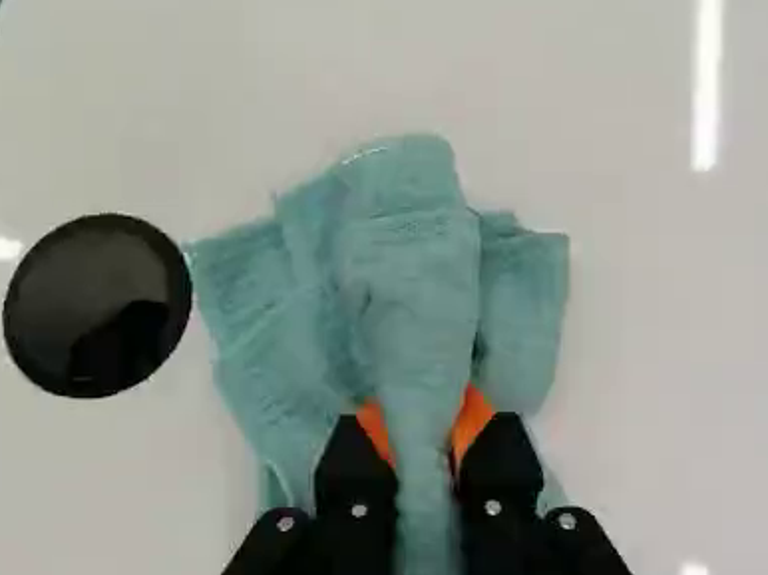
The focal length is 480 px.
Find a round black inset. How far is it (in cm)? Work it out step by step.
Location: (96, 311)
Endpoints: (4, 306), (190, 306)
Apparent span = 190 - 4 = 186 px
Actual span ≈ 9.0 cm
Distance = focal length · actual span / apparent span = 480 · 9.0 / 186 = 23.2 cm
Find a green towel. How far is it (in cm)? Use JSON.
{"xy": [379, 291], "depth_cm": 15.0}
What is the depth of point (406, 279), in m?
0.150
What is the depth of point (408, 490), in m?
0.121
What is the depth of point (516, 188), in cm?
24.0
